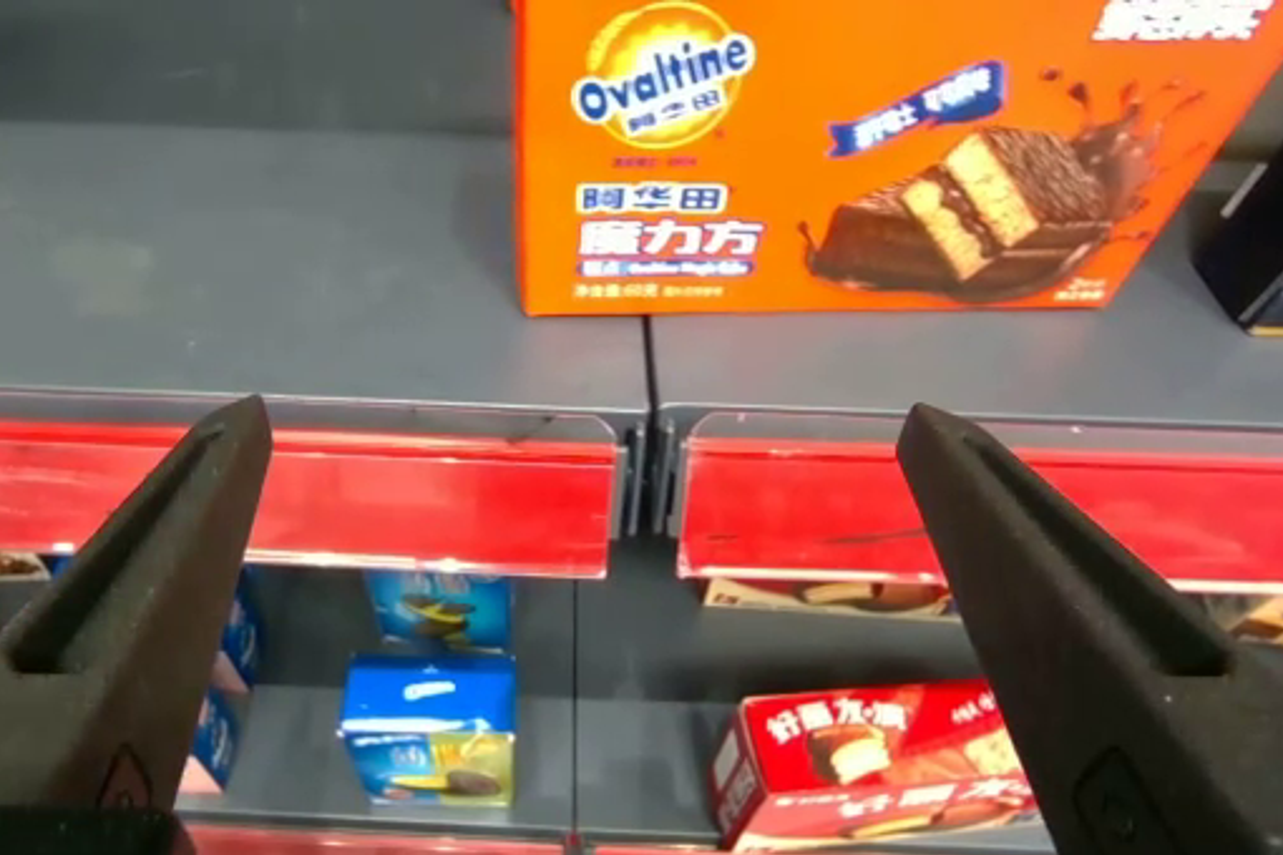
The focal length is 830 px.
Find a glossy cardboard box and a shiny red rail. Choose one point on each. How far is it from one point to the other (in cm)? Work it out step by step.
Glossy cardboard box: pixel (876, 152), depth ≈ 22.5 cm
Shiny red rail: pixel (436, 491), depth ≈ 23.6 cm
Gap across the image ≈ 15.3 cm
Depth gap = 23.6 - 22.5 = 1.1 cm
Distance = √(gap across the image² + depth gap²) = √(15.3² + 1.1²) = 15.3 cm
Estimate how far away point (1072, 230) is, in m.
0.24
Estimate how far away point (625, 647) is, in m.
0.63
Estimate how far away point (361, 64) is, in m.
0.35
